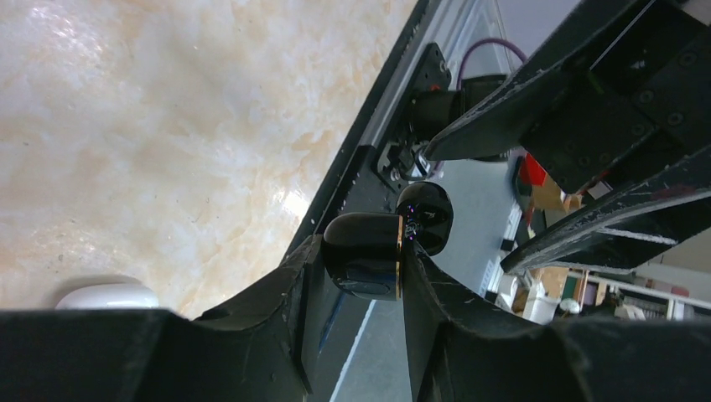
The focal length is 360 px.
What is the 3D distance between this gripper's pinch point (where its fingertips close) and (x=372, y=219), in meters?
0.02

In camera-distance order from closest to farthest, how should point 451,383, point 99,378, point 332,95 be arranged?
point 99,378 < point 451,383 < point 332,95

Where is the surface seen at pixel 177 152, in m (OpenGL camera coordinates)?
(-0.126, 0.034, -0.247)

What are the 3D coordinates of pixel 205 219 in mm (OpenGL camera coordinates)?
(-116, -14, -270)

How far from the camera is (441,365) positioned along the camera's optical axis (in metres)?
0.07

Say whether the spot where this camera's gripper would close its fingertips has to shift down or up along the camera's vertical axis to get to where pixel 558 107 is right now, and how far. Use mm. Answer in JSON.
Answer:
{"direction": "up", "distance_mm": 67}

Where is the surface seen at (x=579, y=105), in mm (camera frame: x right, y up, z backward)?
(108, 47, -178)

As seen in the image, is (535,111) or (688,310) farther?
(688,310)

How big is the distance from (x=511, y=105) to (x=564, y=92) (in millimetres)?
36

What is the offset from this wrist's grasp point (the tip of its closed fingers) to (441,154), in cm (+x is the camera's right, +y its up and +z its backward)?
(3.6, 4.0, -1.4)

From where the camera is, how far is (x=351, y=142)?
390mm

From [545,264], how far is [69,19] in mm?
267

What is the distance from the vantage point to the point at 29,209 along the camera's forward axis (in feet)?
0.63

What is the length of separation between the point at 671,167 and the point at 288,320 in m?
0.14

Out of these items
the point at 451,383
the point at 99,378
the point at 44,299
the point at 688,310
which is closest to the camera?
the point at 99,378

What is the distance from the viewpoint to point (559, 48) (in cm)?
15.4

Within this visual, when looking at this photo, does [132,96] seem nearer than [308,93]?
Yes

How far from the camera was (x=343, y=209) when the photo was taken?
1.264 ft

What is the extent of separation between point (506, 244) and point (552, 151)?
65.9 centimetres

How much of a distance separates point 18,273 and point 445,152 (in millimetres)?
231

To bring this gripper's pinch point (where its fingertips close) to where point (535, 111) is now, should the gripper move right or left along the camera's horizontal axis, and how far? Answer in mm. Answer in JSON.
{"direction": "right", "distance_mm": 85}

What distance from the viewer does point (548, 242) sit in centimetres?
12.9

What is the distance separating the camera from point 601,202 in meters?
0.13

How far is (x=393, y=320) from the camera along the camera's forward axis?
49.0 cm

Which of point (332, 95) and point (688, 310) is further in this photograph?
point (688, 310)

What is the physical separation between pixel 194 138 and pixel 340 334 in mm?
265

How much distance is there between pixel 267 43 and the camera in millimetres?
289
